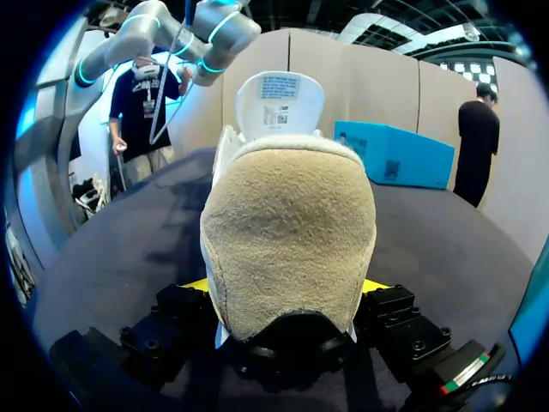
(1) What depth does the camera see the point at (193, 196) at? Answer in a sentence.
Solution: The picture puts the point at (193, 196) at a depth of 0.30 m.
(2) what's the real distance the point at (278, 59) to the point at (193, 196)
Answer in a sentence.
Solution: The Euclidean distance from the point at (278, 59) to the point at (193, 196) measures 1.67 m.
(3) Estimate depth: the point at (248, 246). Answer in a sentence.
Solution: In camera coordinates, the point at (248, 246) has a depth of 0.06 m.
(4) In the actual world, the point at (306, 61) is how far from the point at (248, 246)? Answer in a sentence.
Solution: The point at (248, 246) lies at a distance from the point at (306, 61) of about 1.85 m.
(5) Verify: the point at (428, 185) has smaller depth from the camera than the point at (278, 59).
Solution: yes
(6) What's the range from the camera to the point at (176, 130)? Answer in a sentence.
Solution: Looking through the camera, the point at (176, 130) is about 1.65 m away.
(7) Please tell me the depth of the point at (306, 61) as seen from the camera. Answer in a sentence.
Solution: The camera is separated from the point at (306, 61) by 1.25 m.
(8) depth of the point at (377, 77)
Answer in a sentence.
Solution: From the lens, the point at (377, 77) is about 1.32 m away.
